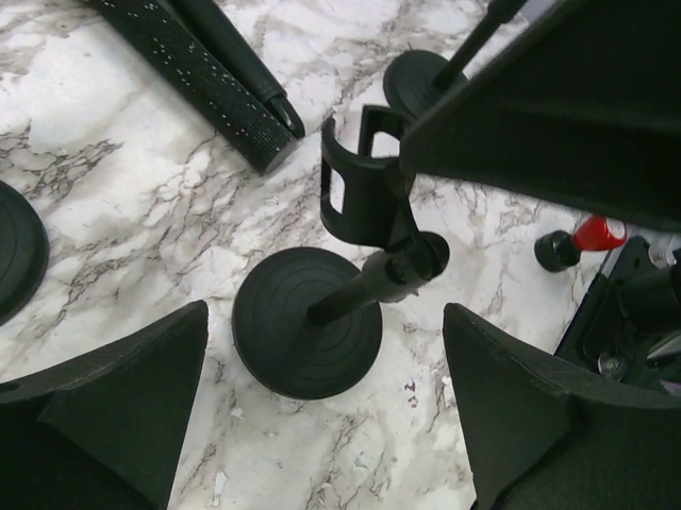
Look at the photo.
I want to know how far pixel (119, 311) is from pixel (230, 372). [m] 0.081 m.
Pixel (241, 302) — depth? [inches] 11.3 in.
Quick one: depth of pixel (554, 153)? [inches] 4.4 in.
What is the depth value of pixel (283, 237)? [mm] 329 mm.
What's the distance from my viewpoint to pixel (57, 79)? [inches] 11.9 in.
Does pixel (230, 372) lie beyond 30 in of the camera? No.
